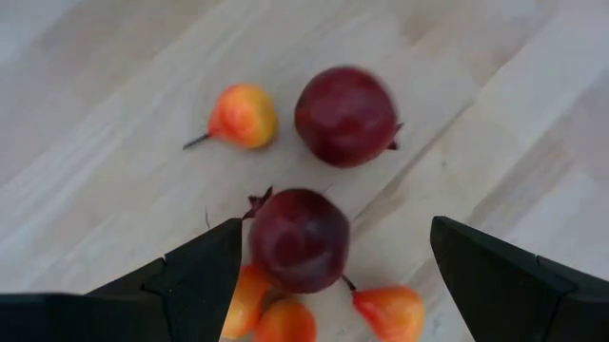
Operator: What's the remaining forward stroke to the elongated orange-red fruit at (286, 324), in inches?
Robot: ~0.6 in
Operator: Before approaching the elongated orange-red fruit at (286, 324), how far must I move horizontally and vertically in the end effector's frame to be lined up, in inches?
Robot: 0.8 in to the left and 2.4 in down
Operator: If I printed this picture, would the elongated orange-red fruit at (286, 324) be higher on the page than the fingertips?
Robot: nope
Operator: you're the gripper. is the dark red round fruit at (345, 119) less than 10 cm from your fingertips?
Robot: yep
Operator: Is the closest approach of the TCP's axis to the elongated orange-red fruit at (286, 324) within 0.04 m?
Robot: nope
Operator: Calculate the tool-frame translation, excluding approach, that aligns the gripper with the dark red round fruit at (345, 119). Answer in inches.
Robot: 0.2 in to the right and 1.3 in up
